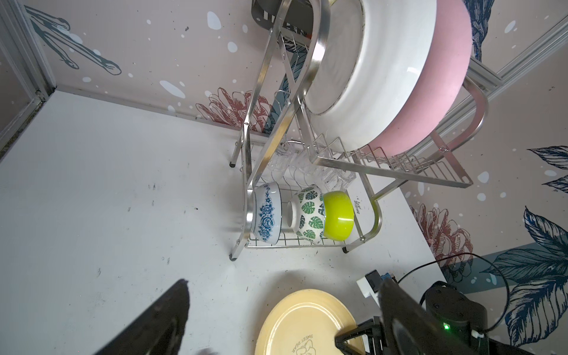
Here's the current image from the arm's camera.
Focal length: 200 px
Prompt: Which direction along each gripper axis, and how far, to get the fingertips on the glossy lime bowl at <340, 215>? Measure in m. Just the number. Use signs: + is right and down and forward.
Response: 0.127, 0.179, 0.282

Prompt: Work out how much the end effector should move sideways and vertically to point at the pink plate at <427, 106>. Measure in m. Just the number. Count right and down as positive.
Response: 0.158, -0.051

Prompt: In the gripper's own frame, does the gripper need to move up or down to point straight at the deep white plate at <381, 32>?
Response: up

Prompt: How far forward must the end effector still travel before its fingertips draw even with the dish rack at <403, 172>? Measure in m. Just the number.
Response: 0.151

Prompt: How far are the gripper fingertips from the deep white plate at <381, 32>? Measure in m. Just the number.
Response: 0.209

